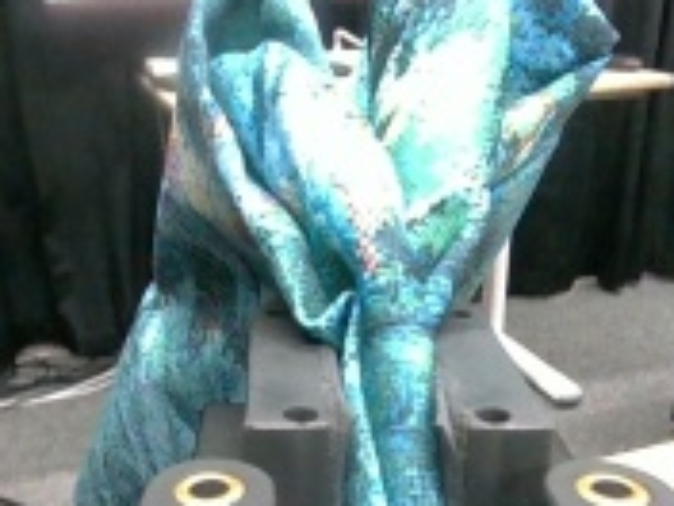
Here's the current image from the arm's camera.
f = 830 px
what depth is the surface at 24,320 at
(Unit: metres) No need to be exact. Digits only. Answer: 1.97
Please tell me the depth of the cloth at 369,216 as seen from the camera. (Unit: metres) No need to be exact. Digits only. Answer: 0.10
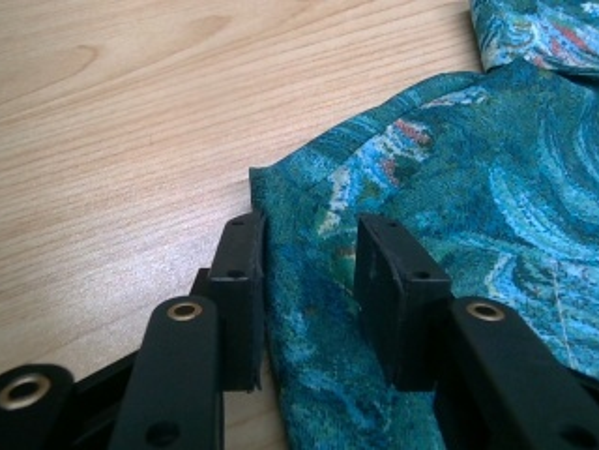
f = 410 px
what depth is the shirt at 511,188 at
(Unit: metres) No need to be exact. Digits only. Answer: 0.13
Please tell me the depth of the surface at 306,192 as seen from the camera. (Unit: metres) No need to be exact. Digits only. Answer: 0.11
